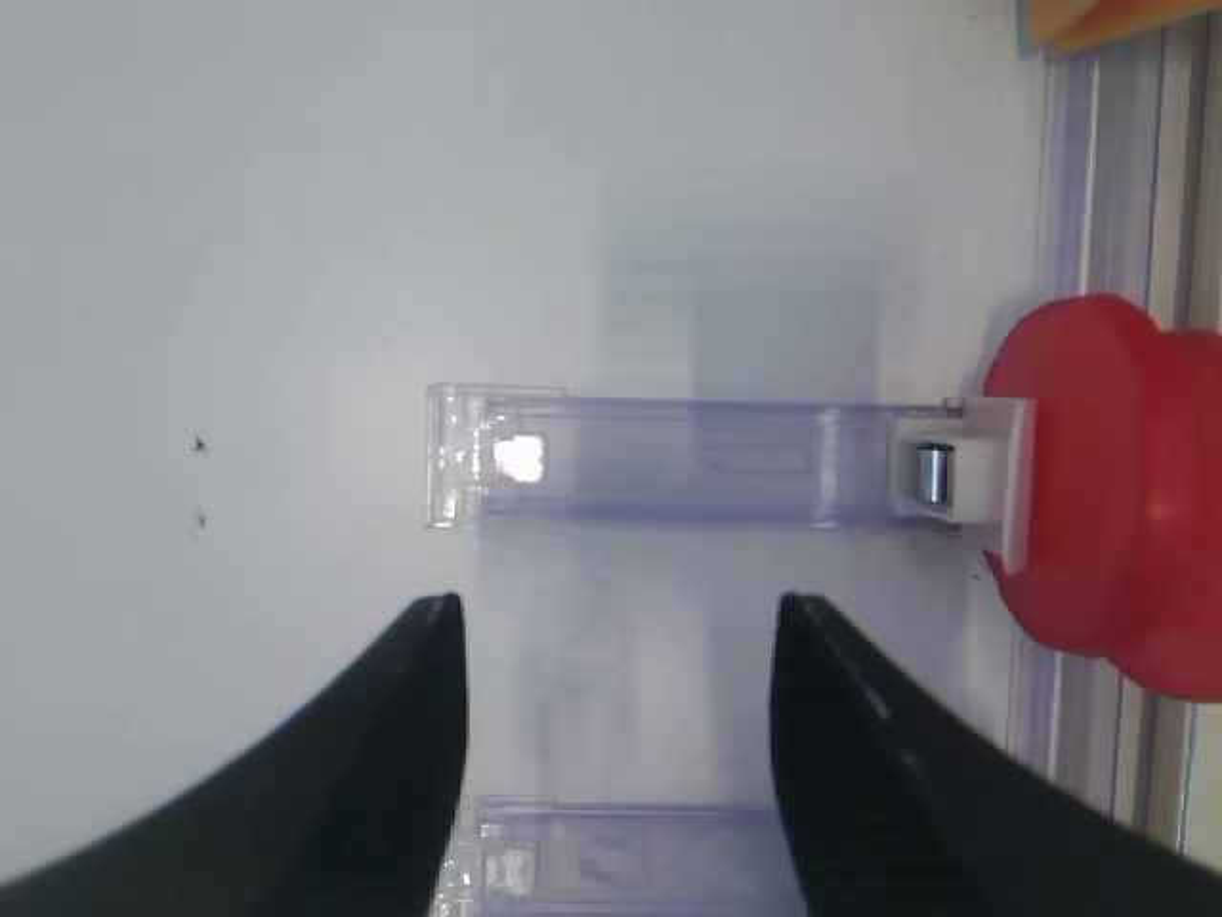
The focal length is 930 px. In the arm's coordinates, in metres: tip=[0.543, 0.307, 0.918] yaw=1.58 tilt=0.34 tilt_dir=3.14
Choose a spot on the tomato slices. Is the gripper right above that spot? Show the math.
Tomato slices: pixel (1087, 507)
Going straight down, the gripper lands at: (610, 498)
Offset right in the image ~ 0.098 m
Offset up in the image ~ 0.005 m
Image right, in the arm's axes = (cos(yaw), sin(yaw)) = (cos(1.58), sin(1.58)) = (-0.009, 1.000)
Image up, in the arm's axes = (-sin(yaw), cos(yaw)) = (-1.000, -0.009)
Move = offset right * image right + offset up * image up = 0.098 * (-0.009, 1.000) + 0.005 * (-1.000, -0.009) = (-0.006, 0.098) m
New position = tip + move = (0.543, 0.307) + (-0.006, 0.098) = (0.537, 0.405) m
Distance to move = sqrt((-0.006)**2 + 0.098**2) = 0.098 m
Lined up (within 0.02 m)? 0.098 >= 0.02, so no
